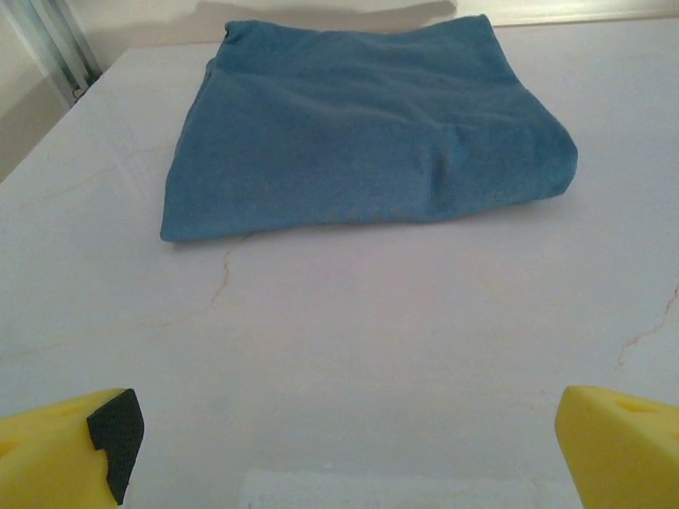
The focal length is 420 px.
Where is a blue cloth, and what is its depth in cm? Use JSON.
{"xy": [314, 127], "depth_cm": 23.6}
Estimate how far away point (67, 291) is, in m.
0.22
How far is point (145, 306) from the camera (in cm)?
20.6
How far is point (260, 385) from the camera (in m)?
0.17
